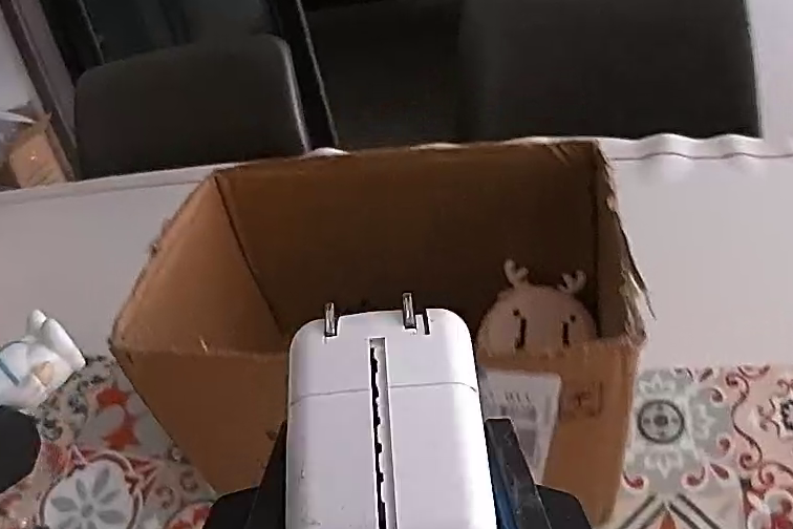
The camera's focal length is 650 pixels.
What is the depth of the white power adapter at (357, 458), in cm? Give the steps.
True size ≈ 3.0 cm
Opposite edges: (286, 466), (488, 446)
Size in the image = √((488 − 286)² + (466 − 446)²) = 203 px
Depth = focal length × true size / size in the image = 650 × 3.0 / 203 = 9.6 cm
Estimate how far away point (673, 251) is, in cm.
47.6
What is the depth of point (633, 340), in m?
0.225
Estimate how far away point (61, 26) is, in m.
1.657
